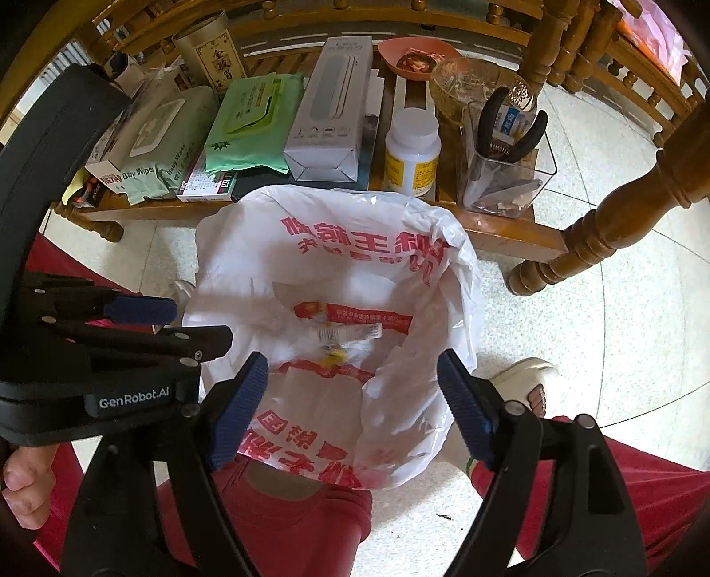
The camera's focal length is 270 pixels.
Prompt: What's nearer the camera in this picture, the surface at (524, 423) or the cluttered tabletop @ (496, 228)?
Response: the surface at (524, 423)

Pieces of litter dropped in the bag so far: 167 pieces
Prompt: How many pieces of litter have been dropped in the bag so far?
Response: So far, 167 pieces of litter have been dropped in the bag.

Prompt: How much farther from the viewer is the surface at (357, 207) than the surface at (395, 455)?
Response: roughly 0.039 metres

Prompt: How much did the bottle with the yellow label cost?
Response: I can't tell its price from the photo.

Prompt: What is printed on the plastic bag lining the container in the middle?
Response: It has red Chinese characters printed on it.

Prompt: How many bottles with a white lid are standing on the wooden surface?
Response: Just one.

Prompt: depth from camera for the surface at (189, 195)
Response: roughly 0.275 metres

